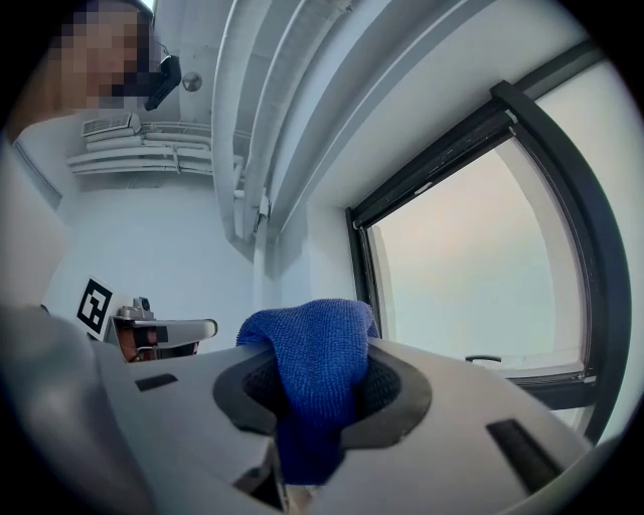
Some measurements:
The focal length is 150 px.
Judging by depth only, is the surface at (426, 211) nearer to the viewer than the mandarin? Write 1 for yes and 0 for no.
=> Not in this picture
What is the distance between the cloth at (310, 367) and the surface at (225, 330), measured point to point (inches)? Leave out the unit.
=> 67.4
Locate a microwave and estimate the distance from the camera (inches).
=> Not in this picture
